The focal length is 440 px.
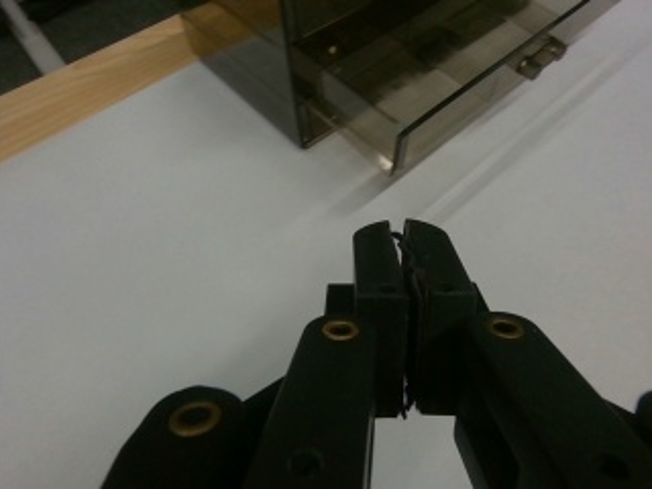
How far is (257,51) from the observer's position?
24.5 centimetres

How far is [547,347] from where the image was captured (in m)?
0.068

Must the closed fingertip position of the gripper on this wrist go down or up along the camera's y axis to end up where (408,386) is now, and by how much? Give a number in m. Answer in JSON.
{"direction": "down", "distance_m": 0.021}

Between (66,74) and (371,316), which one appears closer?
(371,316)

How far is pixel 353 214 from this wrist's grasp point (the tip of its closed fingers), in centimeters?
13.9

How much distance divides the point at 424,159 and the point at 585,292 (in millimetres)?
116

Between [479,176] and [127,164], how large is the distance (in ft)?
0.706

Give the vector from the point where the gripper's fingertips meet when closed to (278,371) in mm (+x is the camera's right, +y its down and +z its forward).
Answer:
(-39, 52, 94)

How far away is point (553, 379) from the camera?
0.196 ft

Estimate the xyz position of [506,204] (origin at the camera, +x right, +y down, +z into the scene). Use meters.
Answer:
(0.103, -0.023, 0.246)

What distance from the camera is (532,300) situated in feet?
0.705

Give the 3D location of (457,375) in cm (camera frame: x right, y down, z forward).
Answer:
(2.4, 2.4, 8.0)

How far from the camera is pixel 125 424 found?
19.7 cm

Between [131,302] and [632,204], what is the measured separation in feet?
0.916

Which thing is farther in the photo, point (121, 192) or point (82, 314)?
point (121, 192)

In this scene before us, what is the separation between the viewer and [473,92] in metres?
0.220

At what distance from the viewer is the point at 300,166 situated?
27.0 centimetres

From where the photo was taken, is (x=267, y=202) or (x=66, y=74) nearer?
(x=267, y=202)

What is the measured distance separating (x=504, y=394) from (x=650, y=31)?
39.1 cm

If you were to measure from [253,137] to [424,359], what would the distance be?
23.2 centimetres

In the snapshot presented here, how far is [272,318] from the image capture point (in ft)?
0.718

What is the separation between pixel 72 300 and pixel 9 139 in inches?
6.49

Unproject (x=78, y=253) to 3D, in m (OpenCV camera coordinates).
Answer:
(-0.134, 0.005, 0.246)

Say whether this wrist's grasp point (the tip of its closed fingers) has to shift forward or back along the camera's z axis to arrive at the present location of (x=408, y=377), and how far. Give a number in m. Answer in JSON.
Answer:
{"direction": "back", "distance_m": 0.028}

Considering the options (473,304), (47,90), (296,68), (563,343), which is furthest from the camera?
(47,90)

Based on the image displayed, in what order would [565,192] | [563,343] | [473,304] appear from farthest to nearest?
1. [565,192]
2. [563,343]
3. [473,304]

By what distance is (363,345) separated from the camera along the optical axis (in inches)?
2.75
